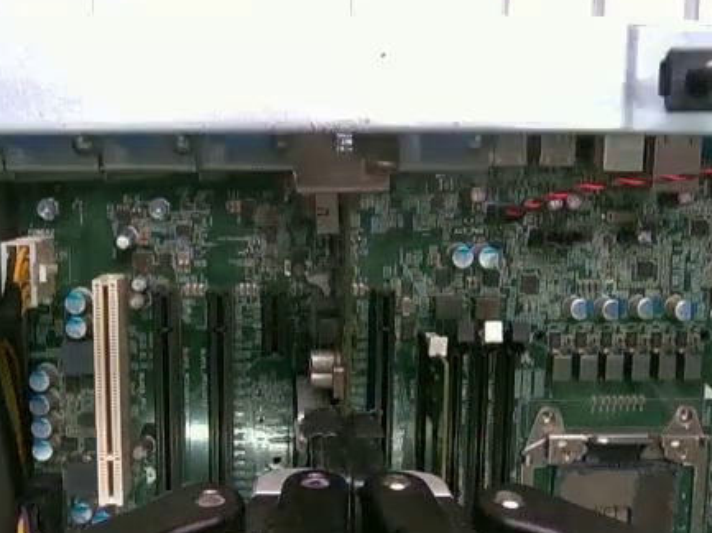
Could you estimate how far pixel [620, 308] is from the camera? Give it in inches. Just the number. 10.2
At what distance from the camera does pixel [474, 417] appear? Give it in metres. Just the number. 0.260
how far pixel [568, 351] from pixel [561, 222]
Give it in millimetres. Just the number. 51
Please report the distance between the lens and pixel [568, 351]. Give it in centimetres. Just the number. 26.2
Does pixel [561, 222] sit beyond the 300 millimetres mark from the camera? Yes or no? no
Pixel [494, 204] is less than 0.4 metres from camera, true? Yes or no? yes
